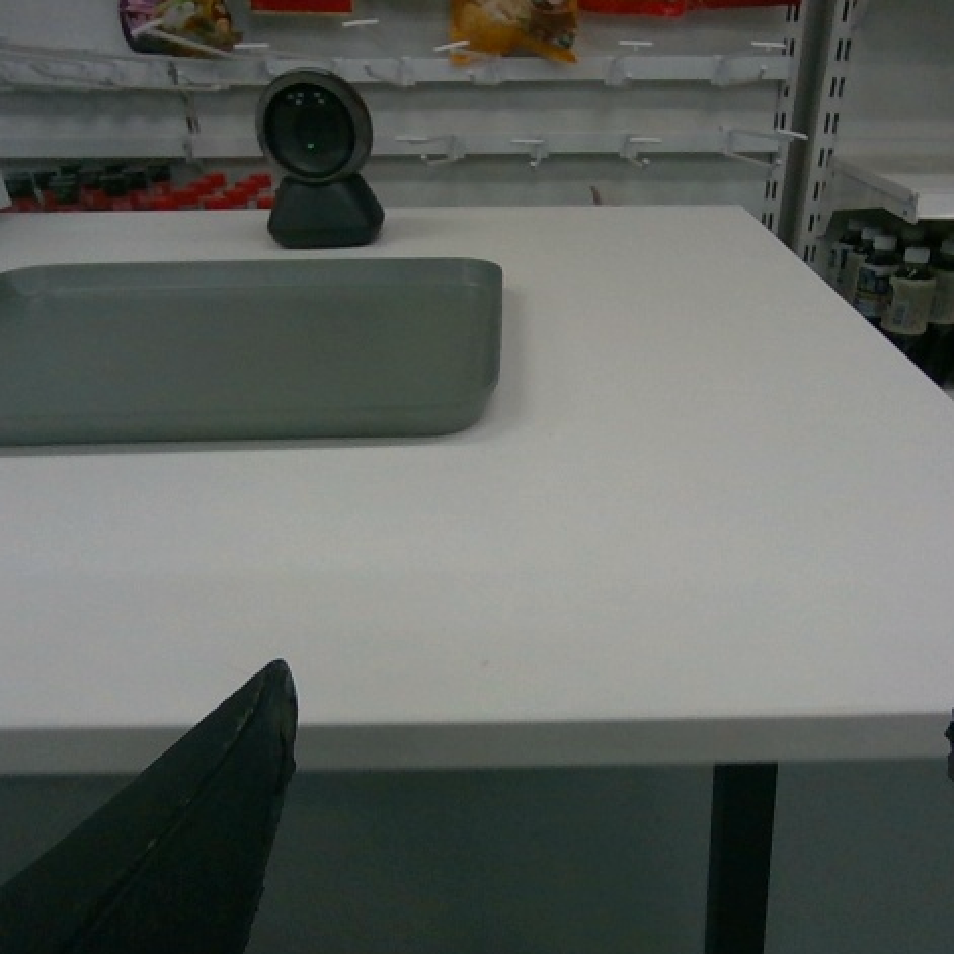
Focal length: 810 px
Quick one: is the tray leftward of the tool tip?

yes

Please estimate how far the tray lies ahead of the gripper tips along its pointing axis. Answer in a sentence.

Ignoring sideways offset, the tray is ahead of the fingertips along the approach axis by 360 millimeters.

